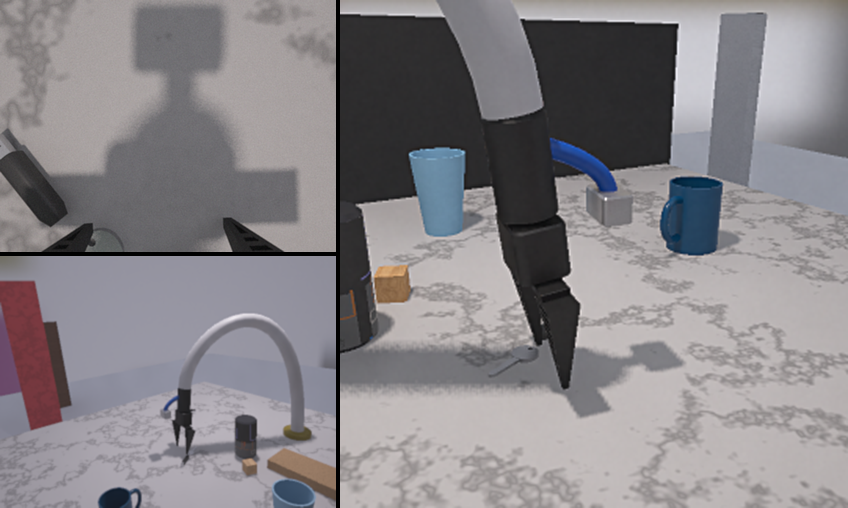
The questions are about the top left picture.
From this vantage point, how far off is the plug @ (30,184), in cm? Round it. Around 12 cm.
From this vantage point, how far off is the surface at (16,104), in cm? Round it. Around 13 cm.
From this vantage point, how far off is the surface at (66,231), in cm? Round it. Around 13 cm.
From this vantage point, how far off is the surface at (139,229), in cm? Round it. Around 13 cm.
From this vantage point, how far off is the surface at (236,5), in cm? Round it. Around 13 cm.
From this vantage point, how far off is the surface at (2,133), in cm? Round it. Around 13 cm.
